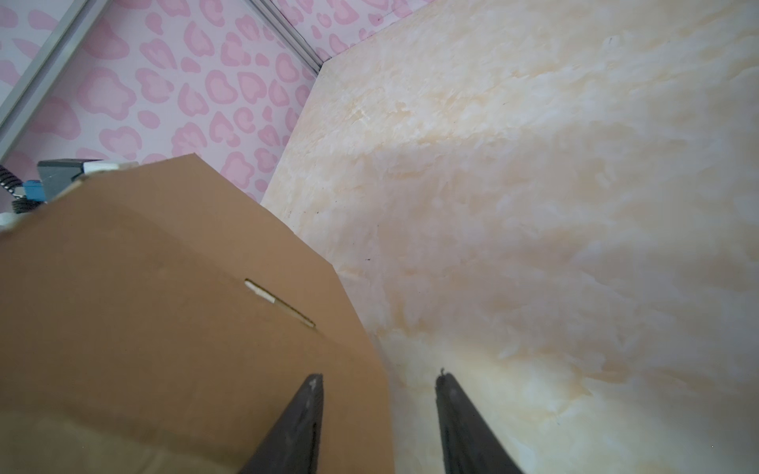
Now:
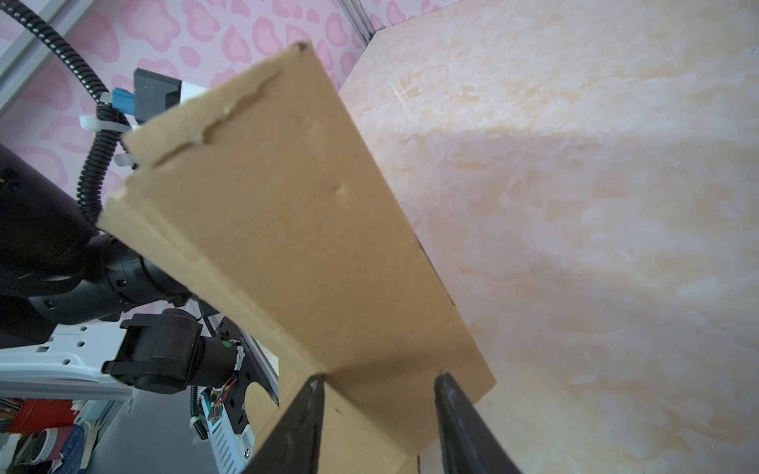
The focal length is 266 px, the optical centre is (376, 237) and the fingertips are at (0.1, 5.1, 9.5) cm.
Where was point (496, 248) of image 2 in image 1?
[433, 247]
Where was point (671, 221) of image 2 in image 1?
[562, 198]
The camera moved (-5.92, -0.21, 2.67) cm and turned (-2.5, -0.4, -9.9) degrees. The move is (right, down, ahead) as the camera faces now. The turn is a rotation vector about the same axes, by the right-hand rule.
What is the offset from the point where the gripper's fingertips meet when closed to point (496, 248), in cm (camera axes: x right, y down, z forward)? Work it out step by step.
Match in image 1: (433, 247)
Lens distortion: small
Without the rotation = (433, 247) rotated by (2.5, 0.4, 9.9) degrees = (433, 245)
Disparity in x = 433 − 496 = -63 px
Pixels from centre = 433 − 376 = 57 px
Depth = (focal length × move right − pixels from centre × move ahead) / disparity = (266 × (-5.92) − 57 × 2.67) / (-63) = (-1574.72 − 152.19) / (-63) = -1726.91 / (-63) = 27.4 cm
Right of the camera = (x − centre x) × depth / focal length = (496 − 376) × 27.4 / 266 = 12.4 cm
Down from the camera = (y − centre y) × depth / focal length = (248 − 237) × 27.4 / 266 = 1.1 cm
Offset = (right, down, depth) − fingertips = (12.4, 1.1, 27.4) − (0.1, 5.1, 9.5) = (12.3, -4.0, 17.9) cm
Would the fingertips close on that exact spot? no
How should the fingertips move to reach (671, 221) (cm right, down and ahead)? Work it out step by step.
Match in image 1: (562, 198)
Lens distortion: small
Without the rotation = (562, 198) rotated by (2.5, 0.4, 9.9) degrees = (571, 219)
Disparity in x = 571 − 671 = -100 px
Pixels from centre = 571 − 376 = 195 px
Depth = (focal length × move right − pixels from centre × move ahead) / disparity = (266 × (-5.92) − 195 × 2.67) / (-100) = (-1574.72 − 520.65) / (-100) = -2095.37 / (-100) = 21.0 cm
Right of the camera = (x − centre x) × depth / focal length = (671 − 376) × 21.0 / 266 = 23.3 cm
Down from the camera = (y − centre y) × depth / focal length = (221 − 237) × 21.0 / 266 = -1.3 cm
Offset = (right, down, depth) − fingertips = (23.3, -1.3, 21.0) − (0.1, 5.1, 9.5) = (23.2, -6.4, 11.5) cm
Would the fingertips close on that exact spot? no
